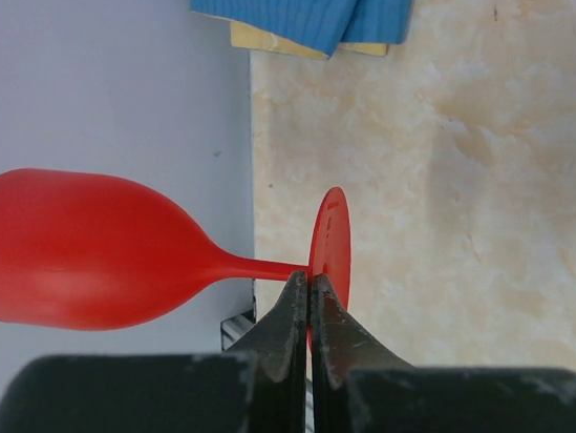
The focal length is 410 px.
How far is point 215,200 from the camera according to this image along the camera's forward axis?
0.452 m

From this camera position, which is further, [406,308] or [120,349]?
[120,349]

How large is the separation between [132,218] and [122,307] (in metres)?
0.039

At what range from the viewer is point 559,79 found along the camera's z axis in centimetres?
18.7

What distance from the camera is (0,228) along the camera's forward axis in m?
0.180

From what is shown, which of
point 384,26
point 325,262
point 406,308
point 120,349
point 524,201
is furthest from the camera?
point 120,349

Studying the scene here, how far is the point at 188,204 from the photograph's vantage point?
434 millimetres

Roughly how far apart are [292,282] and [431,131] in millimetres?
155

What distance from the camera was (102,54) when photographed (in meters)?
0.346

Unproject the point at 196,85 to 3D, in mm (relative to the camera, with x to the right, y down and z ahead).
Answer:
(-88, -126, 404)

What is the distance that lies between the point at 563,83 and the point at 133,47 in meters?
0.324

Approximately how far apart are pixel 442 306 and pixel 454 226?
56 millimetres

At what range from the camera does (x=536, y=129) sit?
7.81 inches

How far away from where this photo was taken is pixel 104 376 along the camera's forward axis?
0.111 ft

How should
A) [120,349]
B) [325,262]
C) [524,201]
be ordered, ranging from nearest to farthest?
[325,262]
[524,201]
[120,349]

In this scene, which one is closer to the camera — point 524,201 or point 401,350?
point 524,201

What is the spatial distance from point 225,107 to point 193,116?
0.036 m

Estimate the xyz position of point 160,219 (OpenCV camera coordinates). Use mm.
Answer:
(-58, 1, 188)

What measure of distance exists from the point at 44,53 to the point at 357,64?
23.6 centimetres

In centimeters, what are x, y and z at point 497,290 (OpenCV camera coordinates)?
(12.3, 4.3, 23.1)

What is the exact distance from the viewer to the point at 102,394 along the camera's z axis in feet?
0.108

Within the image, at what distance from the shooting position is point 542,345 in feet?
0.710

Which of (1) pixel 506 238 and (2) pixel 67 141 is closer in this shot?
(1) pixel 506 238
